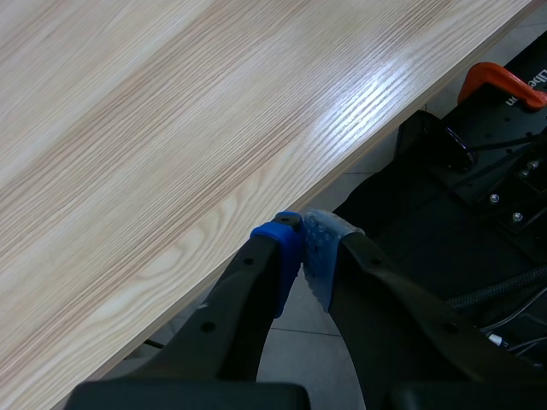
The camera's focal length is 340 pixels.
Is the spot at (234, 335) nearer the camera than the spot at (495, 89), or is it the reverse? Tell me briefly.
The spot at (234, 335), it seems.
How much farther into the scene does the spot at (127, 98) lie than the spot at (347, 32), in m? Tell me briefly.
By about 0.049 m.
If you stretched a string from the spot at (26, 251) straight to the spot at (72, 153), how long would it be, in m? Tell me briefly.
About 0.090 m.
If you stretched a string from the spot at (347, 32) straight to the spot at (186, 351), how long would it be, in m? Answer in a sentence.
I'd say 0.250 m.
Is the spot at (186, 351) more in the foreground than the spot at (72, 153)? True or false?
True.
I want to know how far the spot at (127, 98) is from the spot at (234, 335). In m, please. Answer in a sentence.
It's about 0.286 m.
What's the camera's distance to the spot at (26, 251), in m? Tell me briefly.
Roughly 0.273 m.
